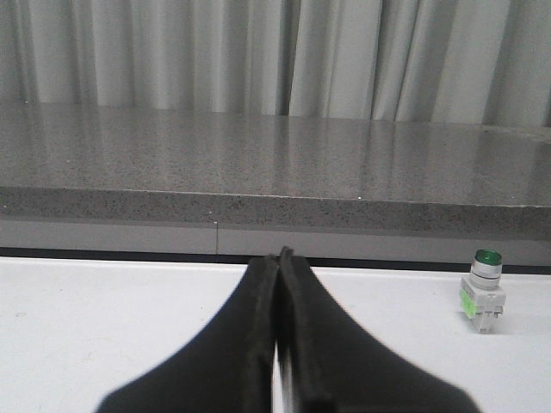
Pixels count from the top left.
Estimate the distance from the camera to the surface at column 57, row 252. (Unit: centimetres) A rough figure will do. Approx. 54 centimeters.
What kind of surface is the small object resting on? A plain white tabletop
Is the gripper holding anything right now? No, the gripper does not appear to be holding anything.
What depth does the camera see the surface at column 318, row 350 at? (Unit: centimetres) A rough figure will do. Approx. 7 centimeters.
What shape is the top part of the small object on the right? It is round, like a short cylinder.
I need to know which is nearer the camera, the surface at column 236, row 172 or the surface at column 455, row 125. The surface at column 236, row 172.
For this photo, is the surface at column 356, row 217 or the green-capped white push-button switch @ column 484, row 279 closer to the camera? The green-capped white push-button switch @ column 484, row 279.
